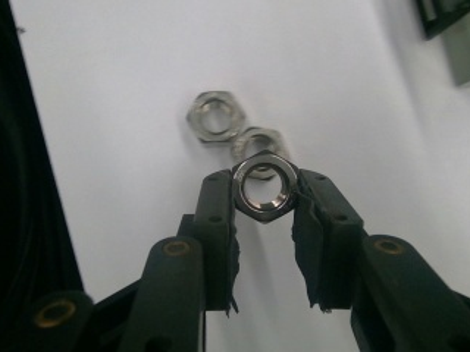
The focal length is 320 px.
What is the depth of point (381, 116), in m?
0.141
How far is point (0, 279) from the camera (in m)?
0.181
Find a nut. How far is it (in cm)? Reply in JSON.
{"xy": [213, 100], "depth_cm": 12.9}
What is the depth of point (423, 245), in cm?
13.9
